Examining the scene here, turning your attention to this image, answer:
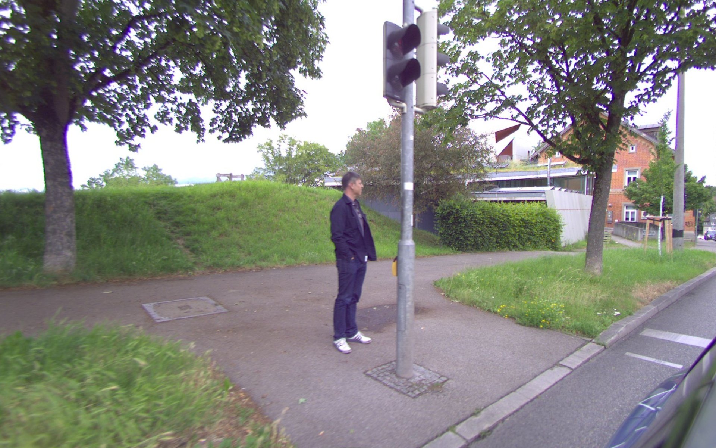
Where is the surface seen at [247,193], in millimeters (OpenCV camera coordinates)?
(-3489, -825, 12271)

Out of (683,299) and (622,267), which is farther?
(622,267)

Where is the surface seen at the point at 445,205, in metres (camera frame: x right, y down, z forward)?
(3.52, -0.54, 14.13)

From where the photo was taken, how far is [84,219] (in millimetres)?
8516

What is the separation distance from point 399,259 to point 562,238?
13535 millimetres

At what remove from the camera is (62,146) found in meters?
6.40

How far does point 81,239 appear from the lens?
7870mm

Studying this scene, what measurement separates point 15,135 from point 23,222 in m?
2.01

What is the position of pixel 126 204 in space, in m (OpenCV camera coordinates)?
(-5.86, -0.39, 9.58)

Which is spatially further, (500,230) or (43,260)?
(500,230)

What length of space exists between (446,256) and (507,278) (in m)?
4.31

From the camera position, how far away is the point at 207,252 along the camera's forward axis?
8.43m

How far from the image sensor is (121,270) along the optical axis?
6797 mm

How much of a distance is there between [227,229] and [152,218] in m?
1.85

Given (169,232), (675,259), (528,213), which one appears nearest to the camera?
(169,232)

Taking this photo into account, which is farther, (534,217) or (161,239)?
(534,217)

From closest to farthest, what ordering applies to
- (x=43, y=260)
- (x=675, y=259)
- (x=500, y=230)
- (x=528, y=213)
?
(x=43, y=260), (x=675, y=259), (x=500, y=230), (x=528, y=213)

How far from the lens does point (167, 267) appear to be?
7.27m

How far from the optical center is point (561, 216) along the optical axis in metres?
19.3

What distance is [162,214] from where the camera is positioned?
1001 centimetres

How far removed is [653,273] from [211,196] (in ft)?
40.1

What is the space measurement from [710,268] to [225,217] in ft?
47.2

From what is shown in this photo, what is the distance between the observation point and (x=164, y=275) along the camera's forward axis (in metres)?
7.03
